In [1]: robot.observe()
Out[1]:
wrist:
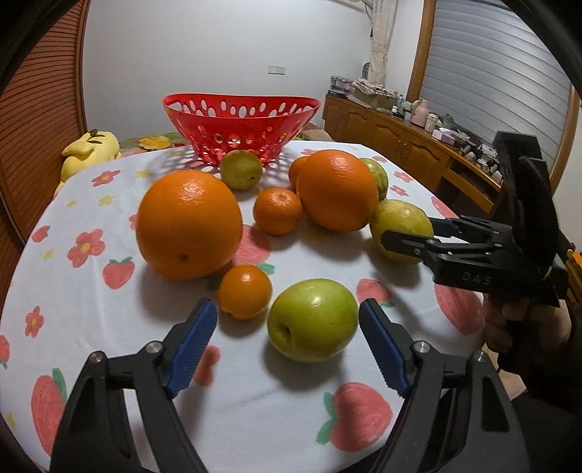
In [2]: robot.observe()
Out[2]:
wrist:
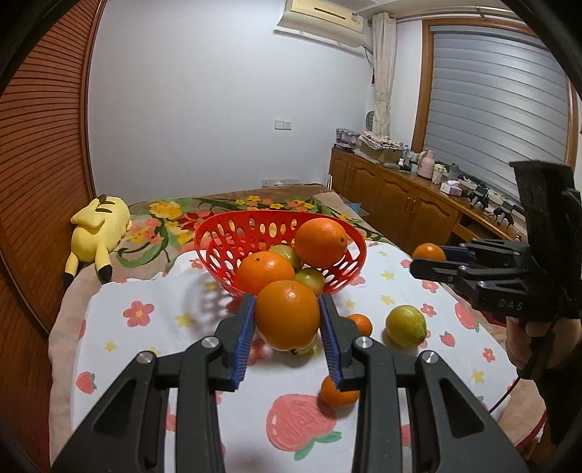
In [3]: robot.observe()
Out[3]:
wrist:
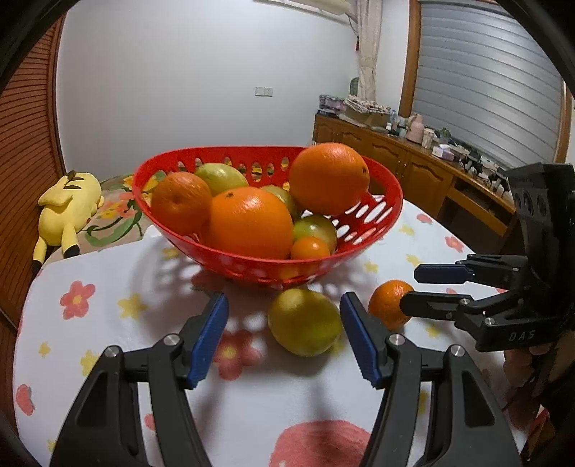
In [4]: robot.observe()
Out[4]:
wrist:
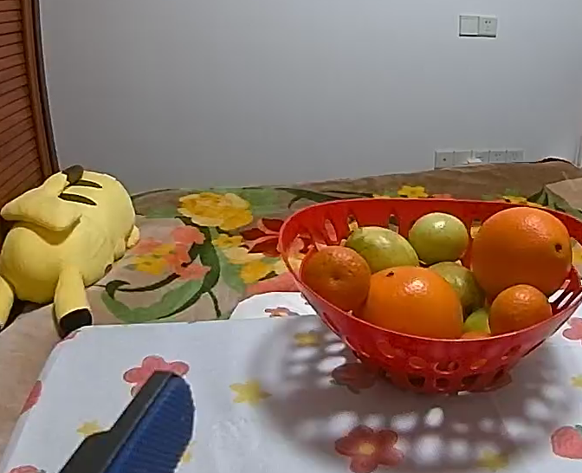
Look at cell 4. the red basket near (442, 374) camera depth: 33.5 centimetres
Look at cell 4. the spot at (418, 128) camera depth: 224.3 centimetres
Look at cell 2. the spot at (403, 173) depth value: 158.7 centimetres
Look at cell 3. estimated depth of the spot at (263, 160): 29.4 centimetres
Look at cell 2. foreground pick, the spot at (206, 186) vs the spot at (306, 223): the spot at (306, 223)
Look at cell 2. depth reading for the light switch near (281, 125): 196.7 centimetres
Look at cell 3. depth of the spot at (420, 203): 128.8 centimetres
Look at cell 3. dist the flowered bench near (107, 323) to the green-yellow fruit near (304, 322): 17.8 centimetres
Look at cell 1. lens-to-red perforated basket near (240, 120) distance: 21.8 centimetres
